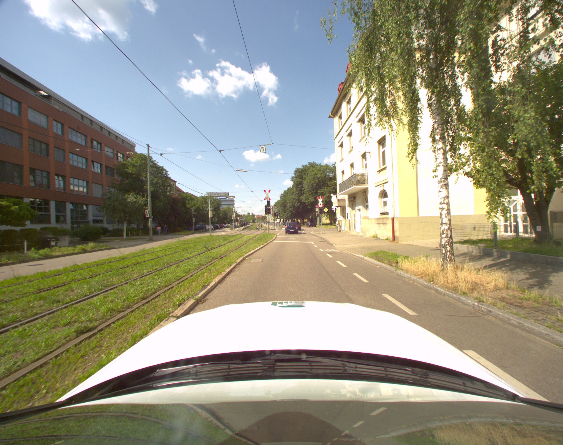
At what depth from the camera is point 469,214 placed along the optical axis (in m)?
13.4

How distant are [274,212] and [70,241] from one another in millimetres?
28540

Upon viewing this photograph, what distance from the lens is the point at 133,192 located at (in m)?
31.3

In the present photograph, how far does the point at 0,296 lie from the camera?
4.69 meters

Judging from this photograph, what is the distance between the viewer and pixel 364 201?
1947 centimetres

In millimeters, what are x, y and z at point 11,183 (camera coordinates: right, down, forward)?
(-35264, -4786, 27148)

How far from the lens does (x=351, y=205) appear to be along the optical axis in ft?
74.4

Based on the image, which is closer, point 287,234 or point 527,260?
point 527,260

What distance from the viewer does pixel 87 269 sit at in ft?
24.4

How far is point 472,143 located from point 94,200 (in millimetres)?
54542

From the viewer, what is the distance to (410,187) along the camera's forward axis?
13.3 m

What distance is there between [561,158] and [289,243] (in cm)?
1233

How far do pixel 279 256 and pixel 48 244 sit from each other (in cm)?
1799

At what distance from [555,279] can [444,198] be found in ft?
9.24

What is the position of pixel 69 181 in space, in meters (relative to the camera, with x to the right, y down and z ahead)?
(-36.18, -6.46, 35.22)

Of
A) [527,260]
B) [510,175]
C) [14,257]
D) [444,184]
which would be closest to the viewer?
[444,184]

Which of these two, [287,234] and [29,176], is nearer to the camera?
[287,234]

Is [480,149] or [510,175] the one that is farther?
[510,175]

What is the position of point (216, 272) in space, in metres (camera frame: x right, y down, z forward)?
(-1.94, 1.42, 5.90)

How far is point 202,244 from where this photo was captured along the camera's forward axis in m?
14.2

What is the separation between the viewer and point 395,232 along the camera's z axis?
13649 mm

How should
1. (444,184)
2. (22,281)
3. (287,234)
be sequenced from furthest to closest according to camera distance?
(287,234)
(22,281)
(444,184)

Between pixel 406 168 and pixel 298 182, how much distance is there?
41.5 metres
